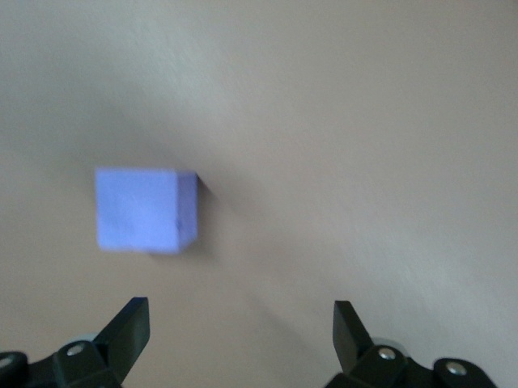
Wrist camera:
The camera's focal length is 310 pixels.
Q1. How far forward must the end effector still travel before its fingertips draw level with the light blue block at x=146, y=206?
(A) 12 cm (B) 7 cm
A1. (B) 7 cm

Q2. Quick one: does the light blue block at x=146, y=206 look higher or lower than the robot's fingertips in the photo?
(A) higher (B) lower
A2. (A) higher

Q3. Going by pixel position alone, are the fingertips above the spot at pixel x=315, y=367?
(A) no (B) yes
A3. (B) yes

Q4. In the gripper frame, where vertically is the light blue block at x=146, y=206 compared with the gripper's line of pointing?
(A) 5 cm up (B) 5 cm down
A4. (A) 5 cm up

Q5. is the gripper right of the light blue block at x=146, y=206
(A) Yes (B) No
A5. (A) Yes

